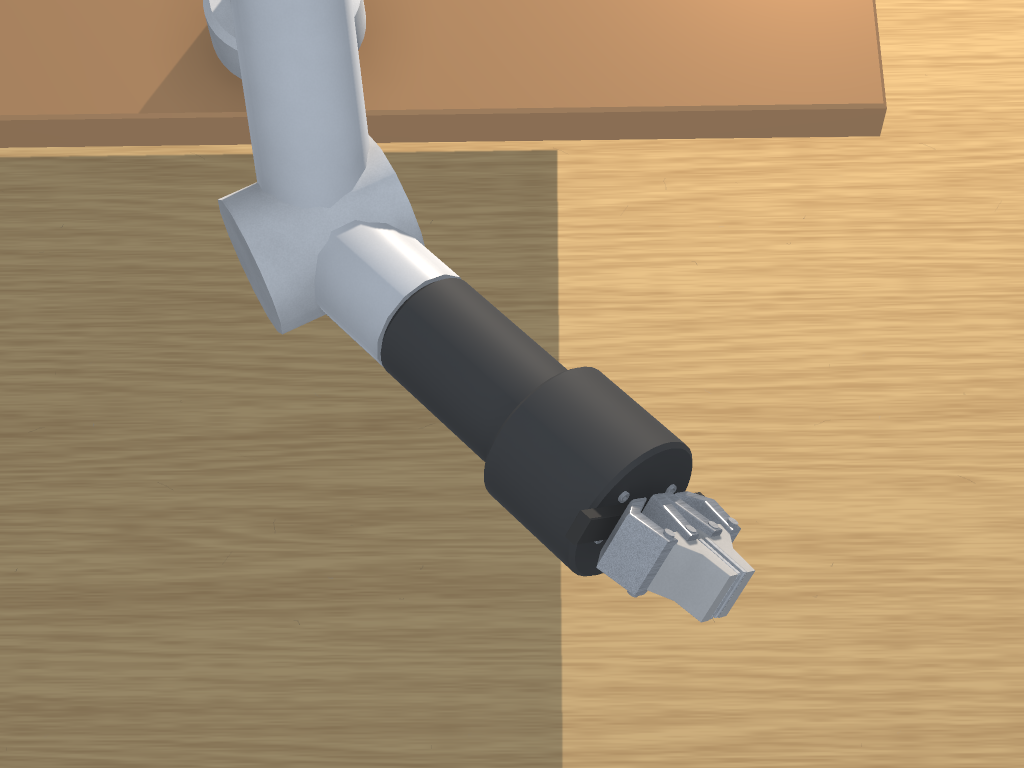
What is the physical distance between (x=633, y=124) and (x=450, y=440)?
0.701m

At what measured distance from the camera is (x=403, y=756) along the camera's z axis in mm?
1571

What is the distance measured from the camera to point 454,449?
1700 millimetres

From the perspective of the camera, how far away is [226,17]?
3.355 ft

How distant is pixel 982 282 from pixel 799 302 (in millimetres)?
171

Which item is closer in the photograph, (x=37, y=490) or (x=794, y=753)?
(x=794, y=753)

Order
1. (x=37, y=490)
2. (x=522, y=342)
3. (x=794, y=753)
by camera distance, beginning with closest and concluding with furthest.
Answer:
1. (x=522, y=342)
2. (x=794, y=753)
3. (x=37, y=490)

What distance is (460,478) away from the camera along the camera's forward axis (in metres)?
1.687

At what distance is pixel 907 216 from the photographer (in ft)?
5.907

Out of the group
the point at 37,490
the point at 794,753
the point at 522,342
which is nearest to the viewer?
the point at 522,342

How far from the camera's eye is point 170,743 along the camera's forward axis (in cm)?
158.1

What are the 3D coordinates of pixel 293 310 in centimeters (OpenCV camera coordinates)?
(-9.5, -3.2, 82.4)

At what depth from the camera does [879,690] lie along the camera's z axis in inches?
62.42

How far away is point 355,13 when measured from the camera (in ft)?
3.367

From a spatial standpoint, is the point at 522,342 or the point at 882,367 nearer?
the point at 522,342

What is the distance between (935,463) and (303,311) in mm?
977

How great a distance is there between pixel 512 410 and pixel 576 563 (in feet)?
0.217

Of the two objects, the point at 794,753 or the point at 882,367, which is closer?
the point at 794,753

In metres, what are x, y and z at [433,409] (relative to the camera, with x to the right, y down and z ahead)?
(-0.033, 0.011, 0.788)

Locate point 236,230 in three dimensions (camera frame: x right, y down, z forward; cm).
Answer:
(-11.9, -6.7, 82.5)

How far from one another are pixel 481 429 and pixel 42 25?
45.0 centimetres

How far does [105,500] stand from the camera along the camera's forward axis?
5.533 feet
